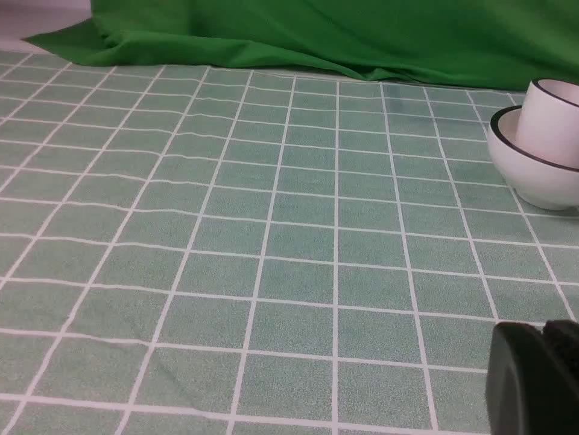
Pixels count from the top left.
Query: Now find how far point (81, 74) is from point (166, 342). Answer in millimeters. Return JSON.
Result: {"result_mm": 384}
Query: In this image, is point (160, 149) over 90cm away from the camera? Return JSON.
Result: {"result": false}
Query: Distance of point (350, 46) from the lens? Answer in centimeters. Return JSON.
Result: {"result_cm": 60.9}
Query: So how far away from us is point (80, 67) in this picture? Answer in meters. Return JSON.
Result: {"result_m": 0.586}
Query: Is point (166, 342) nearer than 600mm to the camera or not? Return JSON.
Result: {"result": true}
